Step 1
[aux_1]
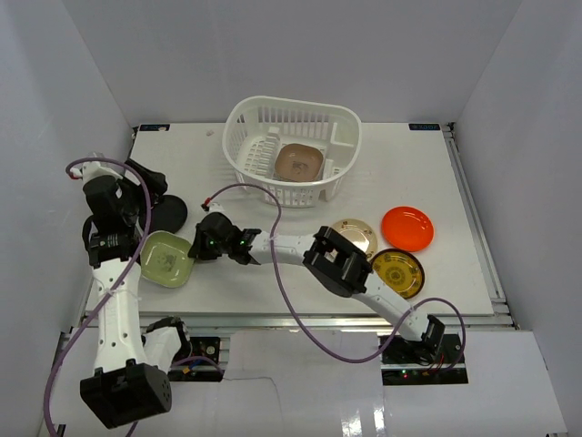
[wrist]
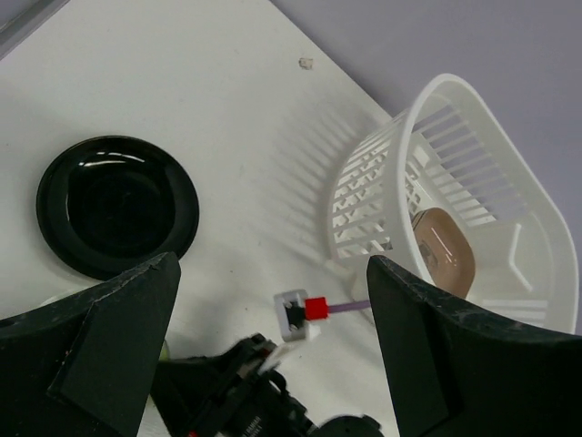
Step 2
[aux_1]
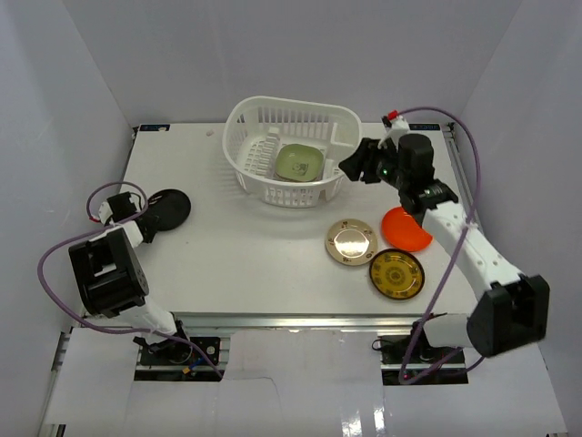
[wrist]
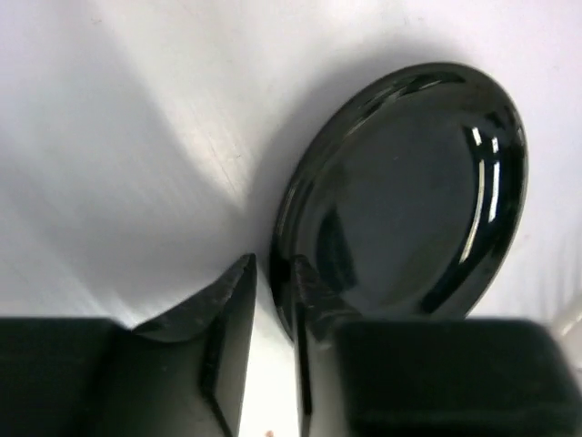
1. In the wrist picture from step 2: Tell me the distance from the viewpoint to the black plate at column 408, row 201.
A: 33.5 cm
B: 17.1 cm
B
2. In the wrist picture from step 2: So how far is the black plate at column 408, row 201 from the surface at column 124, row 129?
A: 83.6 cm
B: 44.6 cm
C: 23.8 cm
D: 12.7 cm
D
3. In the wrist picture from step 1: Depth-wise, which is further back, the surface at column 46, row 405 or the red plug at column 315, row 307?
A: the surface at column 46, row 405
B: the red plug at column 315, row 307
B
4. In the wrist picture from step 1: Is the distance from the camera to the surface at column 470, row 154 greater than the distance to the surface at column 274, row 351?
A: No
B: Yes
B
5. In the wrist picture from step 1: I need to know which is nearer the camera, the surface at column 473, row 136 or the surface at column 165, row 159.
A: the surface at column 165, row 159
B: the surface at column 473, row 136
A
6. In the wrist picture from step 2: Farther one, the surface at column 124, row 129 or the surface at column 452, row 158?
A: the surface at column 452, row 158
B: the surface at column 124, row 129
A
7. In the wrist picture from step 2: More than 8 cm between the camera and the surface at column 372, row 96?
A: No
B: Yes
B
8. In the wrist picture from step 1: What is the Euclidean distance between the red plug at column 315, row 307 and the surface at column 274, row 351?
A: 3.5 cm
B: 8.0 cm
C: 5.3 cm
C
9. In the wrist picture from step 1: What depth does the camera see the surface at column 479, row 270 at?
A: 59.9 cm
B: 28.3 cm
A
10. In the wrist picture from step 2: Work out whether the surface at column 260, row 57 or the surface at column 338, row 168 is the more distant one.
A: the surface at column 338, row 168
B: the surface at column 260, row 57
A
